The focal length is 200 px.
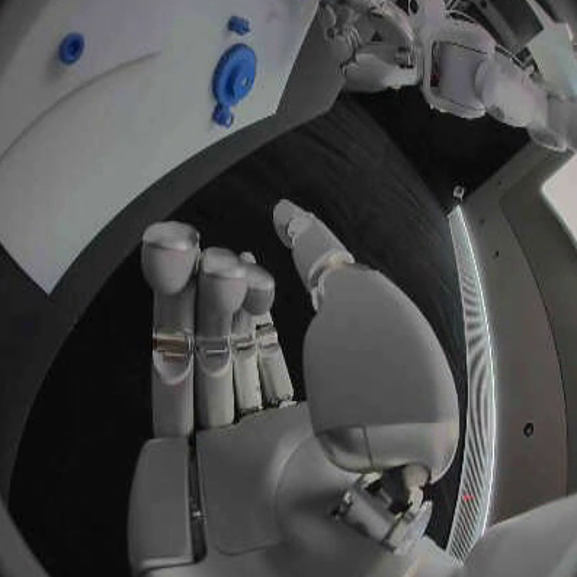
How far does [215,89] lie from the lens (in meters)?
0.152

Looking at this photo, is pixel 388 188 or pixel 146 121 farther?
pixel 388 188

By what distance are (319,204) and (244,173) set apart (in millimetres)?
384

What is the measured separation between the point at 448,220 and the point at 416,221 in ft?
3.884

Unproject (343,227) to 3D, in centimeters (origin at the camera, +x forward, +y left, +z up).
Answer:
(97.0, -28.4, 25.4)

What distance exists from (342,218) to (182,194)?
34.83 inches

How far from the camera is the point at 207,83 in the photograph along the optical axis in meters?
0.143

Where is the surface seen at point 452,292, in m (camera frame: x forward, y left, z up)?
(1.322, -1.403, -0.025)

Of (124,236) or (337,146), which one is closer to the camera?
(124,236)

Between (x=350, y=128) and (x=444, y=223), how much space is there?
141.4 cm

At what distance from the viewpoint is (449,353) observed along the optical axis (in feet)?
3.372

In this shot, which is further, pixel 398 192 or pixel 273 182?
pixel 398 192

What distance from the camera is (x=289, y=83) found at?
282 mm

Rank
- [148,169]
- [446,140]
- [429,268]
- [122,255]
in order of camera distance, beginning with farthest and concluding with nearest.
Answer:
1. [446,140]
2. [429,268]
3. [122,255]
4. [148,169]

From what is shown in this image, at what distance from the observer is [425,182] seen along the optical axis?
6.626 ft

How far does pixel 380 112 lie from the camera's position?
2.048 m

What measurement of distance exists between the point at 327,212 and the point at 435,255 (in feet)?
3.717

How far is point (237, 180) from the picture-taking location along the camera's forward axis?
81.1 centimetres

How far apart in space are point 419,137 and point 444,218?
92.4 cm

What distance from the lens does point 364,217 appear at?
3.549 feet

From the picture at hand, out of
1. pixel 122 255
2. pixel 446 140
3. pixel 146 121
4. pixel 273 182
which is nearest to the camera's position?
pixel 146 121

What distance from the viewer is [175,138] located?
0.520 ft

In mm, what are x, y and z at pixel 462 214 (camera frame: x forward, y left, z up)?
(1845, -2231, 777)
